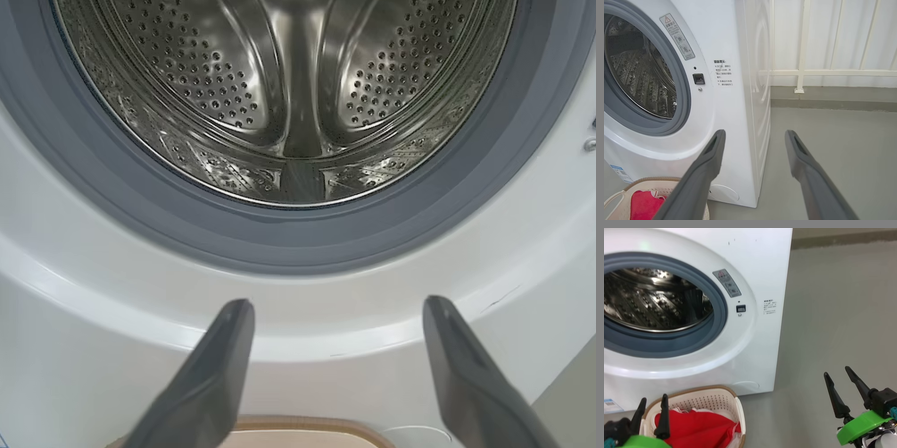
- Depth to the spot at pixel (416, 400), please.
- 386mm
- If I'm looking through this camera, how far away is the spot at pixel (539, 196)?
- 288mm
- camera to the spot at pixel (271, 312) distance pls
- 355mm
